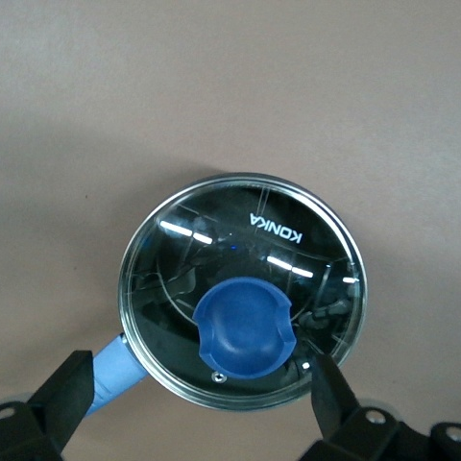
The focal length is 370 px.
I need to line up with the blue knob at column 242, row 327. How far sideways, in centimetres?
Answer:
Best guess: 2 centimetres to the right.
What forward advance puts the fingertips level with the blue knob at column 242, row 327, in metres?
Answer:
0.05 metres from the fingertips.
